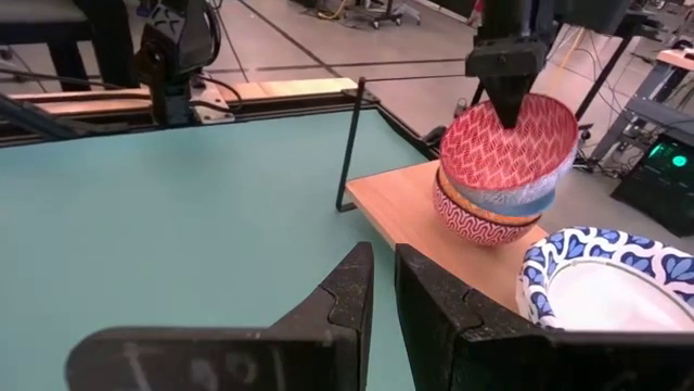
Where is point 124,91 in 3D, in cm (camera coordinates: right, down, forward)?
(-36.7, -17.1, 56.7)

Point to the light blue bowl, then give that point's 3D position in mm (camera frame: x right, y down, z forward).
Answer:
(518,201), at (158, 4, 333)

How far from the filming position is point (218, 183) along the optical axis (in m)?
0.472

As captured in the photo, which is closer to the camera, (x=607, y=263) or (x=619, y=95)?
(x=607, y=263)

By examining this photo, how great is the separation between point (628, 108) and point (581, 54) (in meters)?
0.904

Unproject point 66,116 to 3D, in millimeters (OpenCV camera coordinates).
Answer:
(-405, -115, 498)

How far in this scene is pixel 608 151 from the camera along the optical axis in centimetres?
303.4

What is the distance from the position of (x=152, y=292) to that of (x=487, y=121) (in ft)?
1.225

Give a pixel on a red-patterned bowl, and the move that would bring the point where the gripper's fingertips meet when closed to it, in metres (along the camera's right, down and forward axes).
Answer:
(471, 226), offset (0.113, 0.011, 0.257)

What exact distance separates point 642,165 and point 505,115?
282.5cm

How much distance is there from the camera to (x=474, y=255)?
0.393m

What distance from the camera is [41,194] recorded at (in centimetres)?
39.9

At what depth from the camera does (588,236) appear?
1.114 feet

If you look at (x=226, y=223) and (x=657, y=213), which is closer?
(x=226, y=223)

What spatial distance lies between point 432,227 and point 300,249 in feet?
0.512

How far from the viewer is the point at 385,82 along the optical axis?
129.47 inches

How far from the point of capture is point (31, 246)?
347 millimetres

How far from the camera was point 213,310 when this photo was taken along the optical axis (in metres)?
0.334

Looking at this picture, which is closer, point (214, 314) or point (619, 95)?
point (214, 314)
